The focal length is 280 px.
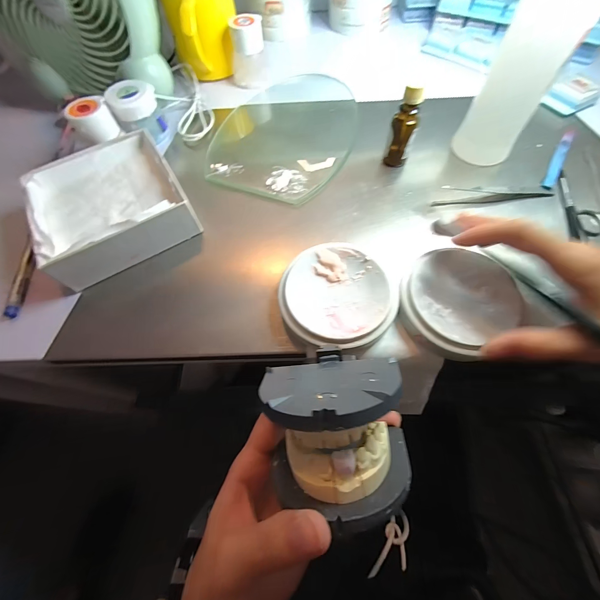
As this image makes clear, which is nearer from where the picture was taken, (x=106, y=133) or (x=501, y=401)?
(x=106, y=133)

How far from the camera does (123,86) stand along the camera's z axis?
0.306m

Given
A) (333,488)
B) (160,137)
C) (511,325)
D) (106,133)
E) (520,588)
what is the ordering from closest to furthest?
(333,488) → (511,325) → (106,133) → (160,137) → (520,588)

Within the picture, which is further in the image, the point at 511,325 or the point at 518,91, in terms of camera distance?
the point at 518,91

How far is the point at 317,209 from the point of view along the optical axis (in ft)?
0.941

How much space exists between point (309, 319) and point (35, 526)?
2.862ft

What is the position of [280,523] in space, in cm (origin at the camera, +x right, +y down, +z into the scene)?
(-0.8, 9.2, 11.8)

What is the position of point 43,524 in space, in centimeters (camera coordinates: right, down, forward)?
(-58.6, 51.2, 65.1)

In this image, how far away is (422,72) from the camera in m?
0.409

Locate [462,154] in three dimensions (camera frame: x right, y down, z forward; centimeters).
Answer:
(17.8, -16.0, 31.3)

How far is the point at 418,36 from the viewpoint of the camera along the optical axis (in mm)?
426

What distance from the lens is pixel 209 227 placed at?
282 millimetres

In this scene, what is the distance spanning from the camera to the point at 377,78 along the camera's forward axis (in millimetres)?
420

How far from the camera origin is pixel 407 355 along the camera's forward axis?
22.2 centimetres

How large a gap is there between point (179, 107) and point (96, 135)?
137mm

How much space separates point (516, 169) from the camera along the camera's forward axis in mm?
307

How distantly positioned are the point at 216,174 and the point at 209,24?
0.214 metres

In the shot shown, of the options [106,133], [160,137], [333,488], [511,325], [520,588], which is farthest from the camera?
[520,588]

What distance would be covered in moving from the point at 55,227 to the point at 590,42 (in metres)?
0.651

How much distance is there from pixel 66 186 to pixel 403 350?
348 millimetres

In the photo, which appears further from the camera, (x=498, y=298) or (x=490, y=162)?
(x=490, y=162)

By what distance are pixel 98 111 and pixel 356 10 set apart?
1.299 feet

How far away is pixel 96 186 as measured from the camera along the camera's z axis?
28.0 centimetres
